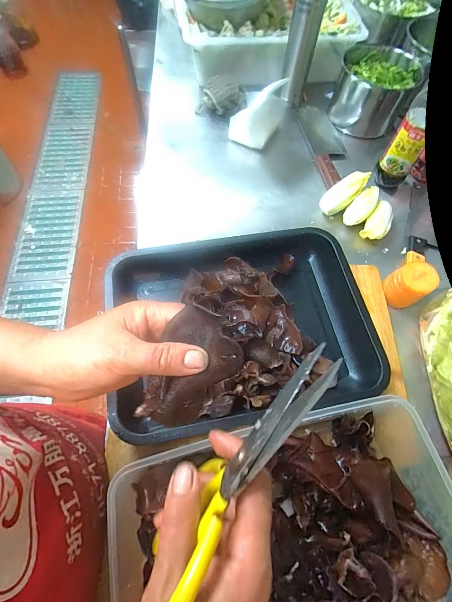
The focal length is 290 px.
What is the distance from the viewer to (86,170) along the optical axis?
1665mm

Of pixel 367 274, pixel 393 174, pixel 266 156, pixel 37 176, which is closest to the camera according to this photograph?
pixel 367 274

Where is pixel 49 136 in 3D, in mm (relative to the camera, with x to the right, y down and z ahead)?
(-1067, -998, 1775)

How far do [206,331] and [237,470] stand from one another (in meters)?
0.09

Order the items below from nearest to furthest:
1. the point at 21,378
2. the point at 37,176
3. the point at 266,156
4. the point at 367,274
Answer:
the point at 21,378 → the point at 367,274 → the point at 266,156 → the point at 37,176

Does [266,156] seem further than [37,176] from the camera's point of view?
No

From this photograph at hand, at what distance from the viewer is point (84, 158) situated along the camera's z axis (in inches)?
67.77

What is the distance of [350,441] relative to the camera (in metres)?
0.35

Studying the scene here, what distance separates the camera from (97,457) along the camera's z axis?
0.34 meters

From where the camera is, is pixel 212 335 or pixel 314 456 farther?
pixel 314 456

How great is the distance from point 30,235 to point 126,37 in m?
1.14

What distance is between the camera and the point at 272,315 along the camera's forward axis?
1.373 ft

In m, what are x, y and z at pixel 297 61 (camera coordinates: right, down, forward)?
(0.163, -0.548, 0.671)

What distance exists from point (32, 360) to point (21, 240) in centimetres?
152.9

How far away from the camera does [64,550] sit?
211 millimetres

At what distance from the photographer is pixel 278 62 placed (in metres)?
0.74

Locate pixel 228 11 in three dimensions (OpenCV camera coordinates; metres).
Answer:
(0.005, -0.662, 0.670)

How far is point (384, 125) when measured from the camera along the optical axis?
688mm

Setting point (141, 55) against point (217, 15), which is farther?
point (141, 55)

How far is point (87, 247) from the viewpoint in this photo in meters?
1.44

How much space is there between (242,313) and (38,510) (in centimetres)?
28.2

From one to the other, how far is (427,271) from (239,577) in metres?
0.46

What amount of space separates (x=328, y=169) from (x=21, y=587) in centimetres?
71.9
